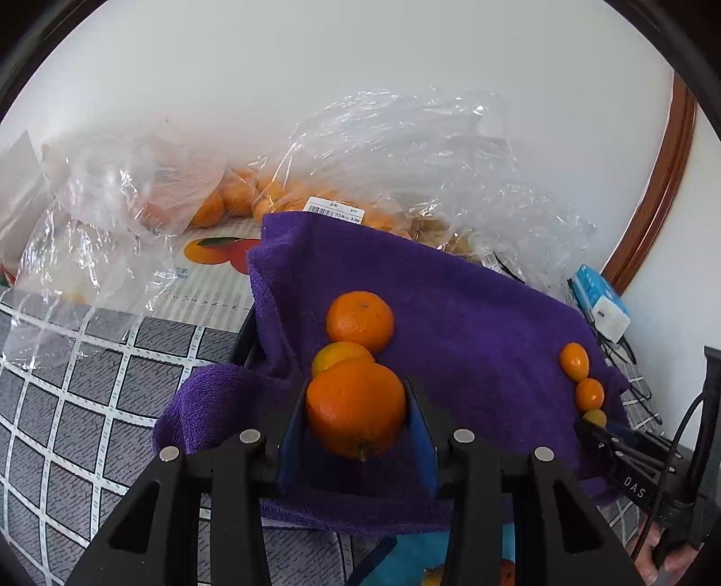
Distance from camera: which is greater, the spot at (x=159, y=135) or the spot at (x=351, y=438)? spot at (x=159, y=135)
How far into the scene is the spot at (x=225, y=299), counting from the camera in centimetres? Just the number. 18.1
Depth reading at the spot at (x=166, y=152) in centimetres? Just the number. 18.7
What's the depth to the spot at (x=339, y=484) in centimetres? Just the number. 11.2
Which one is closer to the lens, the spot at (x=246, y=460) or the spot at (x=536, y=194), in this image? spot at (x=246, y=460)
